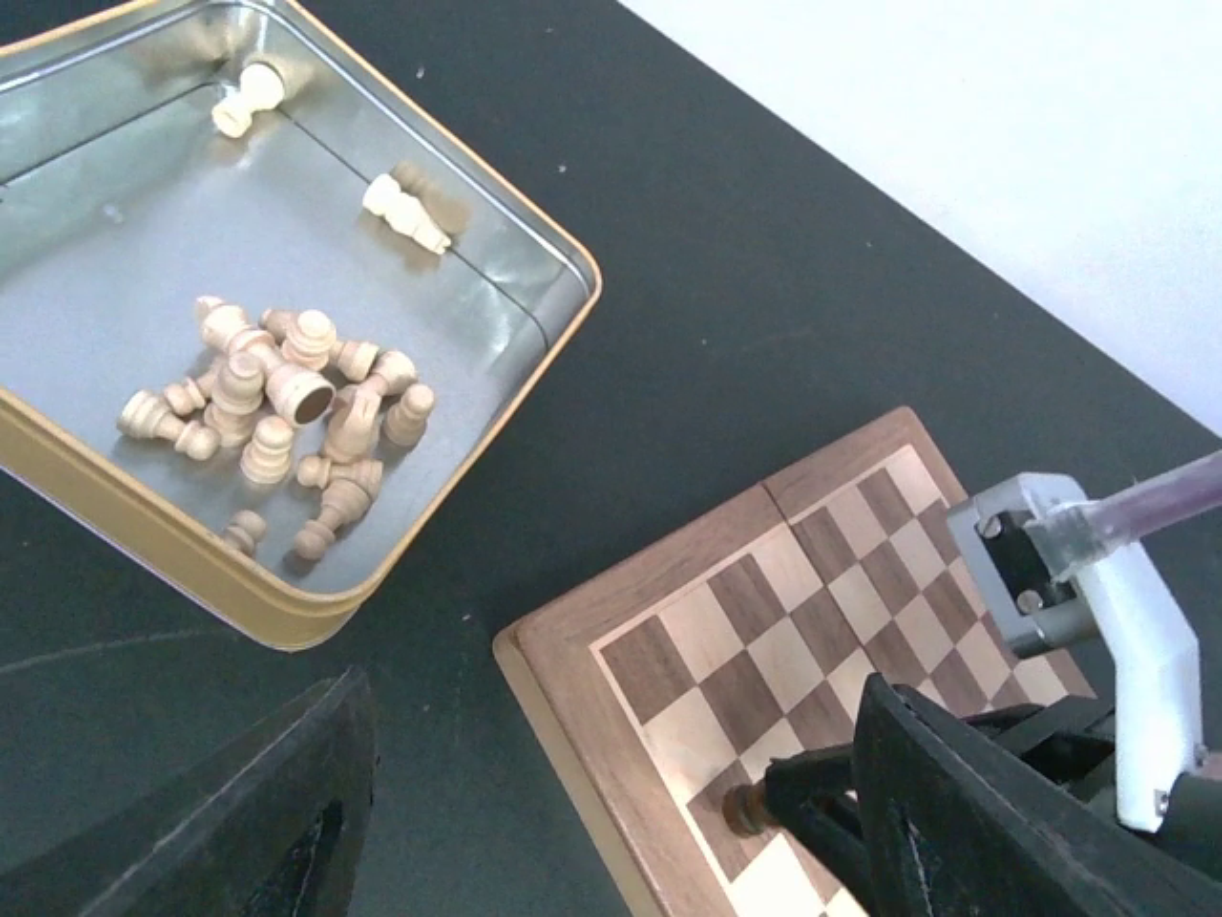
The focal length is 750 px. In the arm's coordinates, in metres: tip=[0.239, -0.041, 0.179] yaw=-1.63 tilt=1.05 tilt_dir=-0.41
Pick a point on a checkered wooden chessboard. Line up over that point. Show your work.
Checkered wooden chessboard: pixel (722, 667)
Spot straight below the gripper: (331, 810)
Error right in the image: about 0.133 m
Error up in the image: about 0.056 m
Image right, in the arm's axes = (cos(yaw), sin(yaw)) = (cos(-1.63), sin(-1.63)) = (-0.059, -0.998)
Image up, in the arm's axes = (-sin(yaw), cos(yaw)) = (0.998, -0.059)
Move = error right * image right + error up * image up = 0.133 * (-0.059, -0.998) + 0.056 * (0.998, -0.059) = (0.048, -0.136) m
New position = tip + move = (0.239, -0.041) + (0.048, -0.136) = (0.287, -0.177) m
Length of the move = sqrt(0.048^2 + (-0.136)^2) = 0.144 m
Lined up before moving (within 0.02 m)? 0.144 >= 0.02, so no
